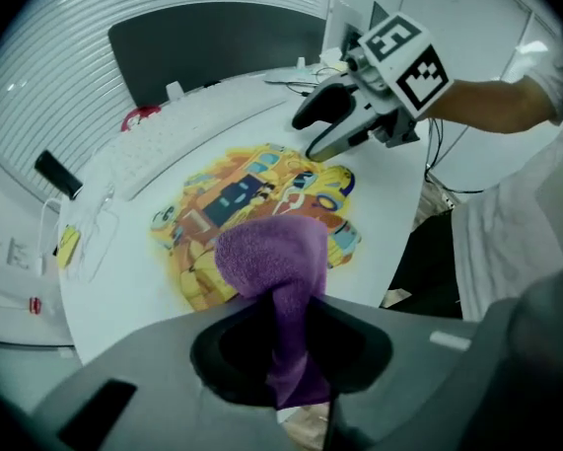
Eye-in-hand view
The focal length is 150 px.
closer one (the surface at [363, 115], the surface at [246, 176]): the surface at [363, 115]
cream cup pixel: not found
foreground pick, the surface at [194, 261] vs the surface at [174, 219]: the surface at [194, 261]
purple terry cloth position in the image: [272, 268]
